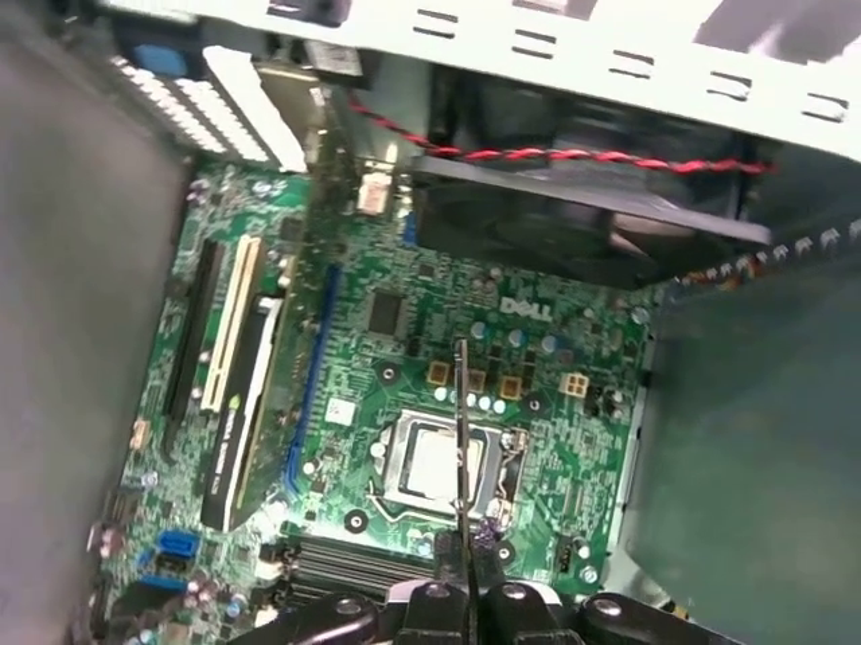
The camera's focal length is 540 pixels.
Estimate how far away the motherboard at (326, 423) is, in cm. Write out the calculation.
Physical size ≈ 24.8 cm
Edge pixels: (147, 373), (620, 505)
Apparent size = √((620 − 147)² + (505 − 373)²) = 491 px
Distance = focal length × physical size ÷ apparent size = 540 × 24.8 ÷ 491 = 27.3 cm
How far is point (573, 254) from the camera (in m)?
0.189
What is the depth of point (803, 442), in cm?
15.9
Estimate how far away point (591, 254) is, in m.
0.191
